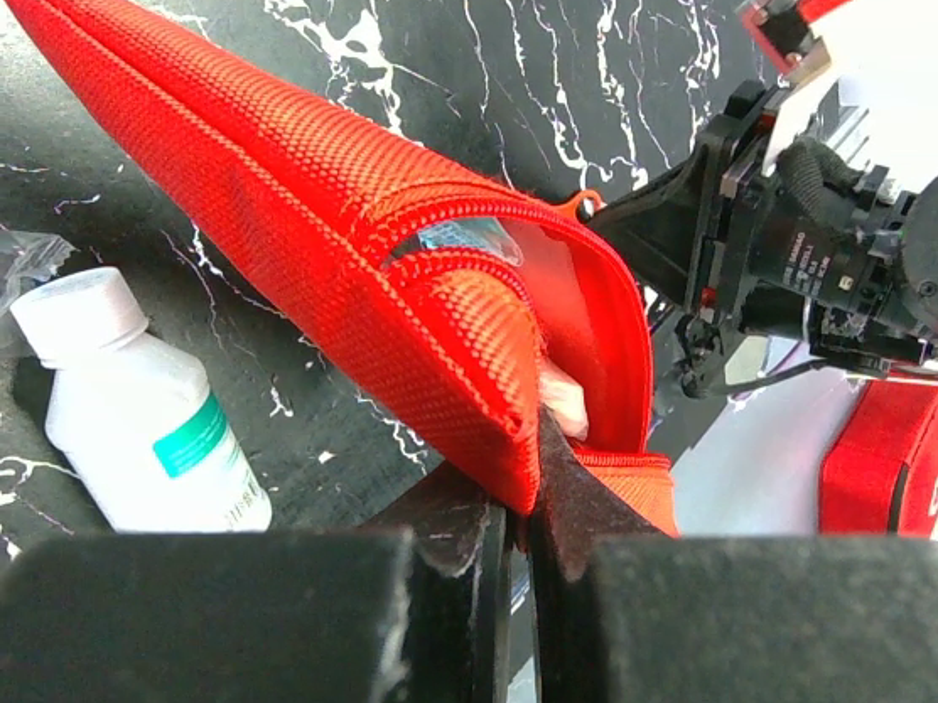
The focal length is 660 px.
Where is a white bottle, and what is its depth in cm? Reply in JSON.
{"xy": [137, 418], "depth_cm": 18.8}
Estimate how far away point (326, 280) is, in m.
0.095
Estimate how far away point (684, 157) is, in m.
0.455
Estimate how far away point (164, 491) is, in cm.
19.5
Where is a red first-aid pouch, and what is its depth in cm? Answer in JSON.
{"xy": [306, 191], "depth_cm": 9.5}
